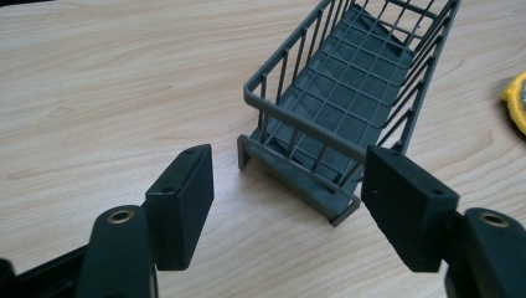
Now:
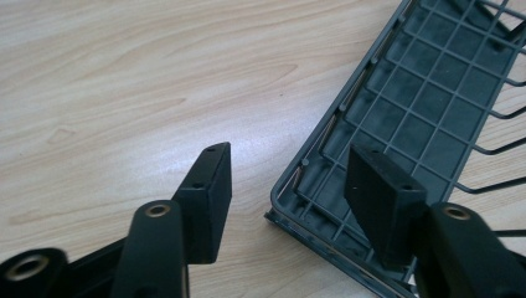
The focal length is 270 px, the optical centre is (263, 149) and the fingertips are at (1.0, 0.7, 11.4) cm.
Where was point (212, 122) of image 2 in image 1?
[194, 102]
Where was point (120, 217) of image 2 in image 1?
[113, 171]
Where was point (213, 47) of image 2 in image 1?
[195, 52]
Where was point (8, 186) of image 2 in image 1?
[7, 149]
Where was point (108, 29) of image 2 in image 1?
[107, 36]
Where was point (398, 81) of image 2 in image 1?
[330, 64]
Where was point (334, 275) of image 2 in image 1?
[295, 206]
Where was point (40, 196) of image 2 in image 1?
[39, 157]
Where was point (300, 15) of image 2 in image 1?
[262, 33]
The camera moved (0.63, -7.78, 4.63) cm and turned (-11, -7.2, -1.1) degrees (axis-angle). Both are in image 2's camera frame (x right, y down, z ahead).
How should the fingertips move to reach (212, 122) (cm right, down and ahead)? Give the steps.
Match in image 1: (194, 102)
Lens distortion: small
With the camera's turn undone = (194, 102) rotated by (11, 7.2, 1.1) degrees = (228, 47)
Shift in y = 47 - 122 = -75 px
Pixels from centre = 47 - 149 = -102 px
Depth = (focal length · move down - pixels from centre · move ahead) / shift = (270 · (-7.78) - (-102) · 4.63) / (-75) = (-2100.6 - (-472.26)) / (-75) = -1628.34 / (-75) = 21.7 cm
Right of the camera = (x - centre x) · depth / focal length = (212 - 263) · 21.7 / 270 = -4.1 cm
Down from the camera = (y - centre y) · depth / focal length = (122 - 149) · 21.7 / 270 = -2.2 cm
From the fingertips = (right, down, depth) - fingertips = (-4.1, -2.2, 21.7) - (1.0, 0.7, 11.4) = (-5.1, -2.9, 10.3) cm
Between the fingers? no
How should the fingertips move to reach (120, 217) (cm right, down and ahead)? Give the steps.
Match in image 1: (113, 171)
Lens distortion: small
With the camera's turn undone = (113, 171) rotated by (11, 7.2, 1.1) degrees = (154, 117)
Shift in y = 117 - 217 = -100 px
Pixels from centre = 117 - 149 = -32 px
Depth = (focal length · move down - pixels from centre · move ahead) / shift = (270 · (-7.78) - (-32) · 4.63) / (-100) = (-2100.6 - (-148.16)) / (-100) = -1952.44 / (-100) = 19.5 cm
Right of the camera = (x - centre x) · depth / focal length = (120 - 263) · 19.5 / 270 = -10.3 cm
Down from the camera = (y - centre y) · depth / focal length = (217 - 149) · 19.5 / 270 = 4.9 cm
From the fingertips = (right, down, depth) - fingertips = (-10.3, 4.9, 19.5) - (1.0, 0.7, 11.4) = (-11.3, 4.2, 8.1) cm
Between the fingers? no
